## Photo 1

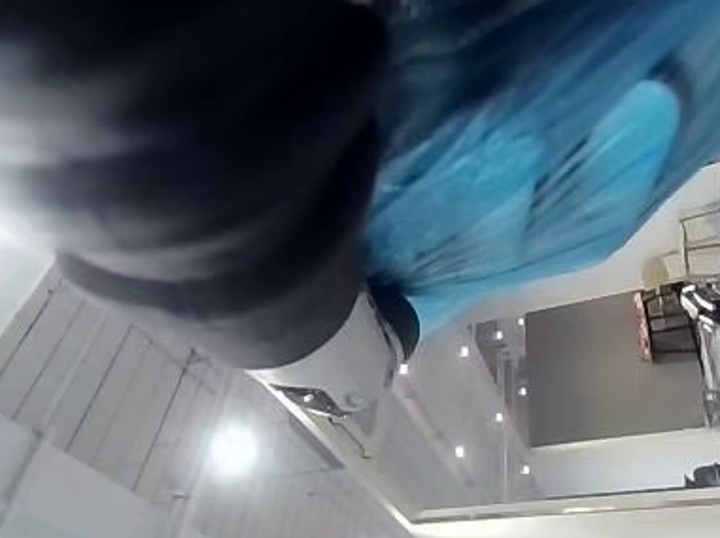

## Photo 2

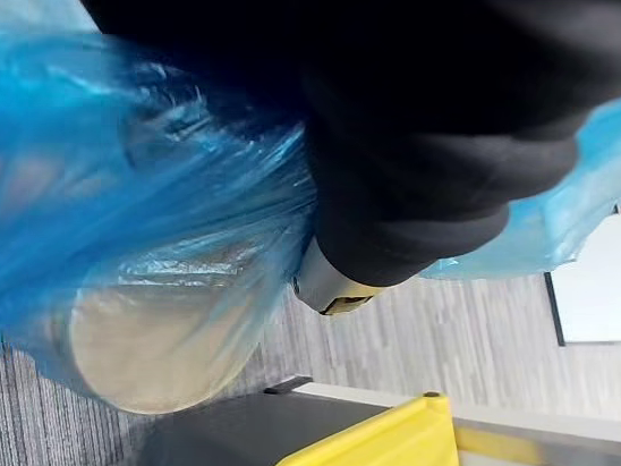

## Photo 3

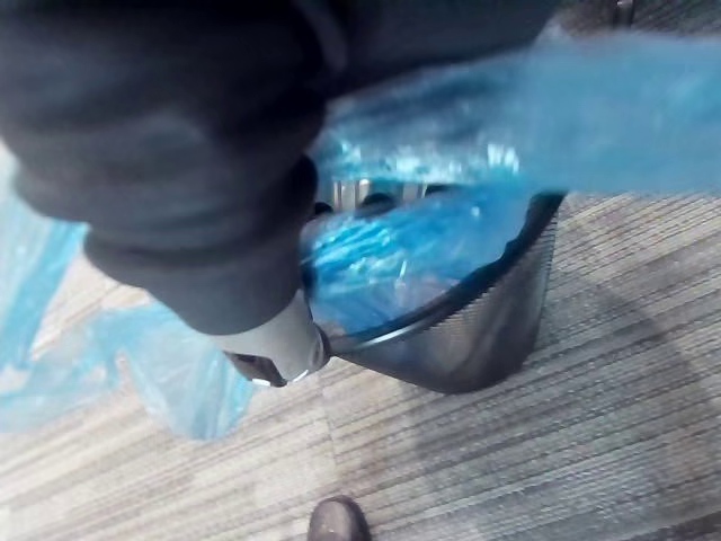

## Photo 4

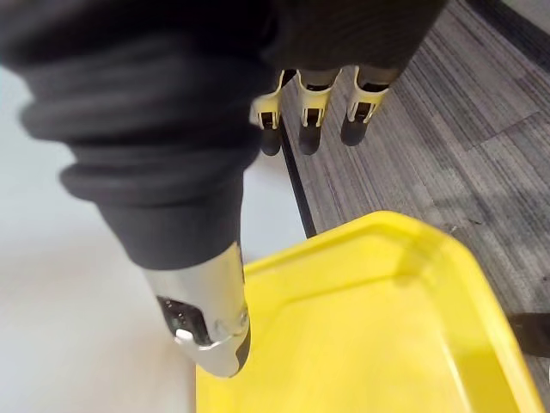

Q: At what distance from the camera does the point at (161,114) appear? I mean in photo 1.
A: 8.0 cm
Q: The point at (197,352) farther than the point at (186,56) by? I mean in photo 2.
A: 2.7 cm
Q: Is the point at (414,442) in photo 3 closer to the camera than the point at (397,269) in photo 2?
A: No
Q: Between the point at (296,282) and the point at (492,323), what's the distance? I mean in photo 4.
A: 15.6 cm
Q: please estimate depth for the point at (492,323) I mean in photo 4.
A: 17.0 cm
